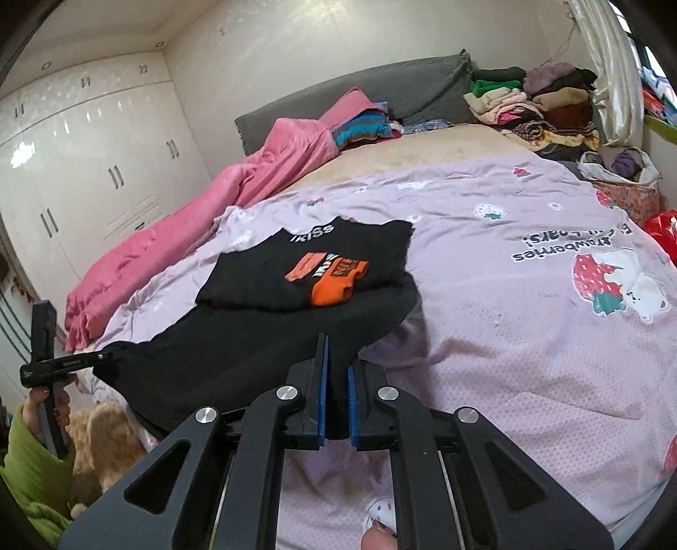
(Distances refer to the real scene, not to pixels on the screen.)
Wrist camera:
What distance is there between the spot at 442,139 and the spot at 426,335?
around 130.4 cm
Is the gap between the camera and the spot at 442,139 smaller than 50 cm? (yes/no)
no
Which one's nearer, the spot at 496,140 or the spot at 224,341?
the spot at 224,341
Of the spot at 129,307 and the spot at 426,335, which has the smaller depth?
the spot at 426,335
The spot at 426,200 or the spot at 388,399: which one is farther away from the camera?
the spot at 426,200
